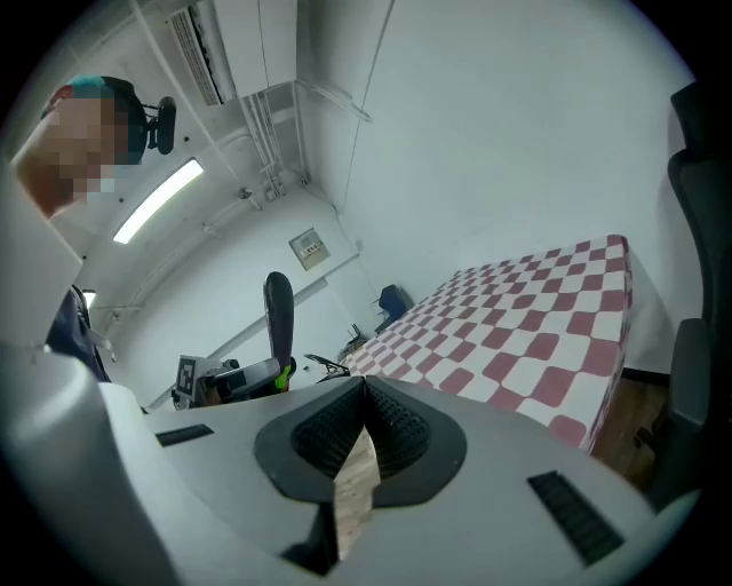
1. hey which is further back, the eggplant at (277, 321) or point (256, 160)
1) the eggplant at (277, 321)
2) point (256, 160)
2
